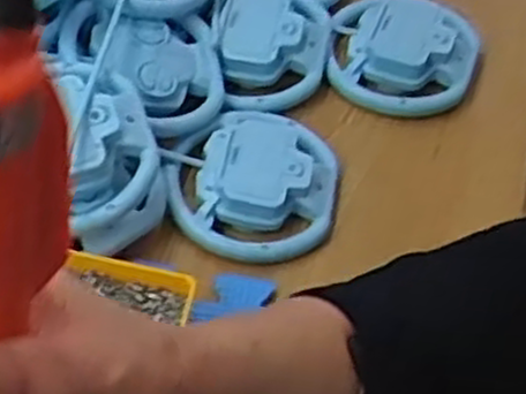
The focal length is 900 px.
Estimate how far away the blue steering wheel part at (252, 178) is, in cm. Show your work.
Edge pixels: (164, 172), (340, 173)
Physical span: about 10.0 cm
Apparent span = sqrt((340 - 164)^2 + (173 - 172)^2) = 176 px
Depth = focal length * physical span / apparent span = 900 * 10.0 / 176 = 51.1 cm
